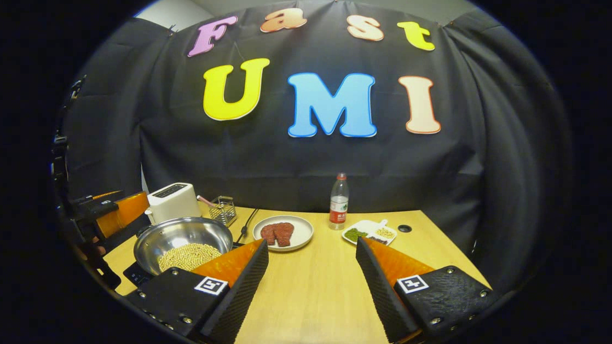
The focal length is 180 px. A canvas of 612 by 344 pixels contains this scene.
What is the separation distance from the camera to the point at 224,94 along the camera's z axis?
663 mm

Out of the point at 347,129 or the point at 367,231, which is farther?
the point at 347,129

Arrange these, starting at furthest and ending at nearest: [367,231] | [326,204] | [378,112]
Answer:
1. [326,204]
2. [378,112]
3. [367,231]

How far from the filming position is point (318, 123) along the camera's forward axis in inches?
26.02

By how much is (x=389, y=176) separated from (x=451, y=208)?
39.3cm

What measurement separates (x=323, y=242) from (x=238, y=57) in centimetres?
96.1

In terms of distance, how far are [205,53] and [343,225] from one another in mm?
1156

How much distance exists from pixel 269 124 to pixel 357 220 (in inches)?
21.92

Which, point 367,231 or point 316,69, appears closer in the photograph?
point 367,231

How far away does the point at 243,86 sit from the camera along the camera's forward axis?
2.161ft

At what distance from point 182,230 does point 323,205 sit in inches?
21.35

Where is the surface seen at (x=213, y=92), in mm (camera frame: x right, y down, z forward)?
(-431, -415, 655)

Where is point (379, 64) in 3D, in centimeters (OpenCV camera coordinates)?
(31.5, -53.2, 57.8)

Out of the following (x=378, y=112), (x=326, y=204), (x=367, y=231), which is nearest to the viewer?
(x=367, y=231)

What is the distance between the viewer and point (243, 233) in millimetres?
508

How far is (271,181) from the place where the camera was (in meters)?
0.722

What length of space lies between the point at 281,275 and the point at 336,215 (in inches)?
11.64

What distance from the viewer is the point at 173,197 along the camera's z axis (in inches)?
18.18

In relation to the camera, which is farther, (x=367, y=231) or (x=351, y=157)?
(x=351, y=157)

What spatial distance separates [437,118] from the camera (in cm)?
56.4

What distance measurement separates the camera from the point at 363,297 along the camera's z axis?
280 mm

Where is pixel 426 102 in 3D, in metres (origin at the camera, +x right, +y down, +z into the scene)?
(0.512, -0.336, 0.564)

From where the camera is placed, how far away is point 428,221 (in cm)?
55.3
